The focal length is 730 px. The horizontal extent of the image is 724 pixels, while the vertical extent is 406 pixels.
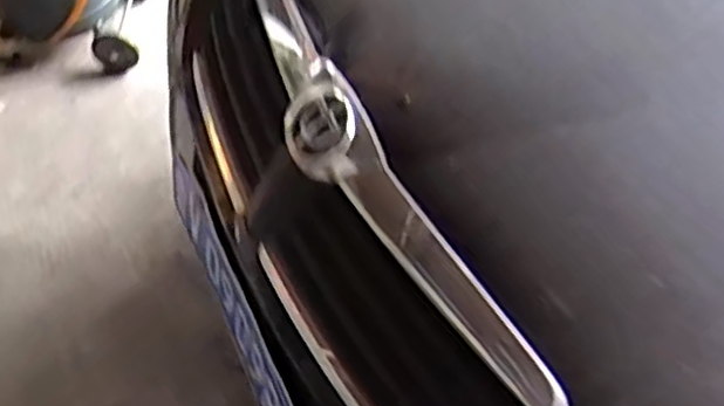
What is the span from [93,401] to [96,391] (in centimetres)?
2.4

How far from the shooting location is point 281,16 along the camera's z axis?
3.255 feet

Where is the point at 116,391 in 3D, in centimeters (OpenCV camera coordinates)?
(-50.5, 38.9, 142.1)

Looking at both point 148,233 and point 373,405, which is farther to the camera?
point 148,233

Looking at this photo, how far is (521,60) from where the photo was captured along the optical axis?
775 millimetres

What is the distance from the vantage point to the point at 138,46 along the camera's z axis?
200.7 centimetres

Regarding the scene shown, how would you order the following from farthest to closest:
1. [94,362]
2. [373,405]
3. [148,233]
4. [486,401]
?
1. [148,233]
2. [94,362]
3. [373,405]
4. [486,401]

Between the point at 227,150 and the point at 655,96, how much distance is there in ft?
1.532

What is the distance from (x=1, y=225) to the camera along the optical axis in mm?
1631

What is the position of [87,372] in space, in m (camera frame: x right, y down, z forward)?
(-0.575, 0.355, 1.439)

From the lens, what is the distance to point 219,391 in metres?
1.463

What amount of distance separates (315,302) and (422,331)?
0.139m

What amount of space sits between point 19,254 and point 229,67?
0.945 m

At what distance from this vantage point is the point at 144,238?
1.641 meters

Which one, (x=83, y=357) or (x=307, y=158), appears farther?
(x=83, y=357)

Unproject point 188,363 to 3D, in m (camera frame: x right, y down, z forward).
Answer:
(-0.368, 0.339, 1.485)

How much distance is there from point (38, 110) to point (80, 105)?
4.23 inches

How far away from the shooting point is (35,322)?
4.889 feet

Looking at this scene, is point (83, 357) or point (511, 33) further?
point (83, 357)

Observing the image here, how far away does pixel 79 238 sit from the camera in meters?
1.631

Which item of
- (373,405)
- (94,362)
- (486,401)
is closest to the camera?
(486,401)

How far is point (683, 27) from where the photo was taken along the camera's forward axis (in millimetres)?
784

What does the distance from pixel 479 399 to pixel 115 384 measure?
100.6 centimetres
